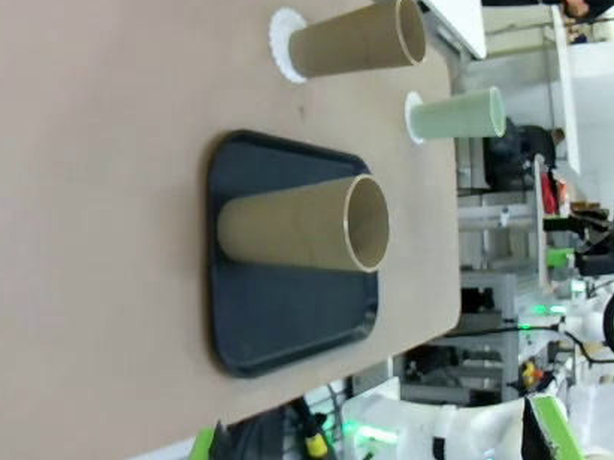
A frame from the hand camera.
Tell me whether point column 399, row 430 is closer to the camera than point column 48, row 132.
nope
Tell me whether point column 259, row 67 is closer to the camera than point column 423, row 78.
yep
Tell me whether point column 456, row 368 is closer to the camera than point column 377, row 14.
nope
How far off is point column 256, row 33 from whoever took this picture in centimeters? Answer in a sentence.
From where the picture was taken, point column 256, row 33 is about 58.8 cm away.
